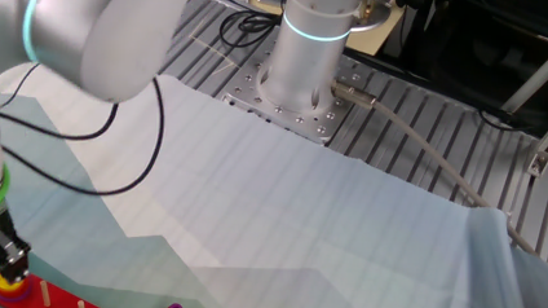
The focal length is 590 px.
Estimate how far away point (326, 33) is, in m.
1.007
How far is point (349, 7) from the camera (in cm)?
97.5
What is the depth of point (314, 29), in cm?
100.5
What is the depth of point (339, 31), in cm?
101.2
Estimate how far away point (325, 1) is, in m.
0.961
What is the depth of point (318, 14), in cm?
98.2
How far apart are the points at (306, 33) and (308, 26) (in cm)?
1.3
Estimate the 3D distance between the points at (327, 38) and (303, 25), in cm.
4.9
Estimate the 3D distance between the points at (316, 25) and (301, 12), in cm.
3.3
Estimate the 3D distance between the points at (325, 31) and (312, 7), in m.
0.051
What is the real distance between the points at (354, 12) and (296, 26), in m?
0.100
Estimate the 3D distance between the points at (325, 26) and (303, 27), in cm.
3.8
